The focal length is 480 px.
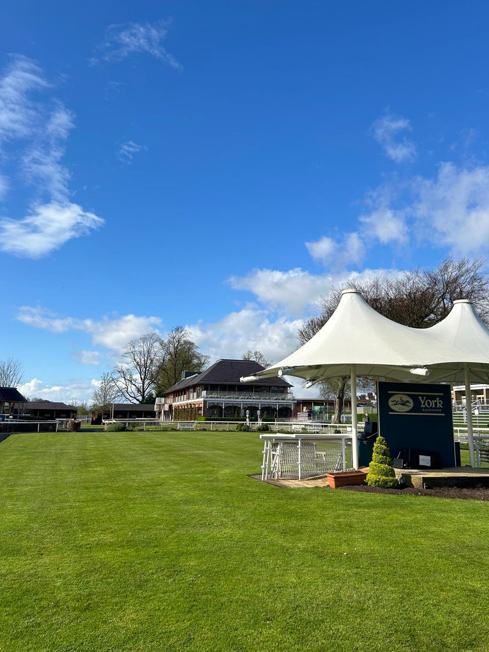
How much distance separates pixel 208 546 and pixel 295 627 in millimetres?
1908

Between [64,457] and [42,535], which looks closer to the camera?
[42,535]

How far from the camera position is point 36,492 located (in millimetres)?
8399

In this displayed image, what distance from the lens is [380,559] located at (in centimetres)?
477

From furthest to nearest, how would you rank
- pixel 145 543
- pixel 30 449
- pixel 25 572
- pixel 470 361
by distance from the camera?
pixel 30 449, pixel 470 361, pixel 145 543, pixel 25 572

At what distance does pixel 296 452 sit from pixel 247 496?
8.14ft

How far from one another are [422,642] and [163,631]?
5.78ft

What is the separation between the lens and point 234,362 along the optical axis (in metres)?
63.5

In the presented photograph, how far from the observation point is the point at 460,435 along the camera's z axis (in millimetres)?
18293

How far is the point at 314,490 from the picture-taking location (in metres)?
8.68

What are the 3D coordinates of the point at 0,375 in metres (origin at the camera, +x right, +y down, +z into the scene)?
(-33.42, 6.80, 66.70)

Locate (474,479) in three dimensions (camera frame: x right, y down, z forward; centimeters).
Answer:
(436, 293, 910)

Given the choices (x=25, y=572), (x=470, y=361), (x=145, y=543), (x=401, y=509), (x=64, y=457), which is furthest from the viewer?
(x=64, y=457)

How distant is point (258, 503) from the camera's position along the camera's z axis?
7.45m

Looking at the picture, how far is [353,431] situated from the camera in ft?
33.7

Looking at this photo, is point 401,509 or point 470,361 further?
point 470,361

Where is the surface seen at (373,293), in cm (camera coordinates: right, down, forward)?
(981, -247, 3656)

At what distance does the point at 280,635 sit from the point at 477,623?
1.46m

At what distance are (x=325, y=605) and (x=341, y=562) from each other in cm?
100

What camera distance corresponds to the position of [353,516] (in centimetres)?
667

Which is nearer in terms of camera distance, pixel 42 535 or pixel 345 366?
pixel 42 535

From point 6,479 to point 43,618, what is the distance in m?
7.45

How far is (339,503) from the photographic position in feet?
24.9
